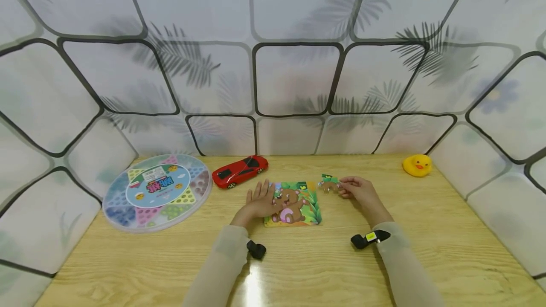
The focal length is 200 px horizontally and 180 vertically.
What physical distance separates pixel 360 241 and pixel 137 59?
64.5 cm

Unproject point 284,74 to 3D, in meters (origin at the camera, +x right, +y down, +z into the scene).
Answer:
(0.028, -0.197, 0.462)

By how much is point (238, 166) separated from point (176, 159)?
0.679 feet

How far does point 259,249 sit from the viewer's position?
445mm

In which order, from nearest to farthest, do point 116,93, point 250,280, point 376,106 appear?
point 250,280 → point 116,93 → point 376,106

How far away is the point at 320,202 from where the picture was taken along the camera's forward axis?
0.559 metres

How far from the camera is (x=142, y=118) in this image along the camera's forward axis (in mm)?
547

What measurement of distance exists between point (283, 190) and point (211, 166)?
0.243 metres

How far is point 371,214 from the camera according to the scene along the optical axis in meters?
0.490

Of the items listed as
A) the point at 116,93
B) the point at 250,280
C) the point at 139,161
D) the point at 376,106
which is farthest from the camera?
the point at 139,161

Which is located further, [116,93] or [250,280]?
[116,93]

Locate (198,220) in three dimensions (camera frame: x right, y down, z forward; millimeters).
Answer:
(-181, 185, 506)

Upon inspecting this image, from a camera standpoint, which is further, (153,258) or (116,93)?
(116,93)

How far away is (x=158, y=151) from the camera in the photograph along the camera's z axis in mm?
656

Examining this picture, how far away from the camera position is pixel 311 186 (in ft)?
1.946

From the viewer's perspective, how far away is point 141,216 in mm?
501

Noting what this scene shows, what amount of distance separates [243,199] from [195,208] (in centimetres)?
12.7

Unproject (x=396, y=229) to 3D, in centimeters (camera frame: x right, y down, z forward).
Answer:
(26.0, 17.8, 42.8)

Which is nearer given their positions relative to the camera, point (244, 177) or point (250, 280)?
point (250, 280)

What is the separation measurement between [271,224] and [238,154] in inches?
10.93

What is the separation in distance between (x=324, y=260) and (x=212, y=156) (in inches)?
18.18

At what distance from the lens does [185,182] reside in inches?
22.76

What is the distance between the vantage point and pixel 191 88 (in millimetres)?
484
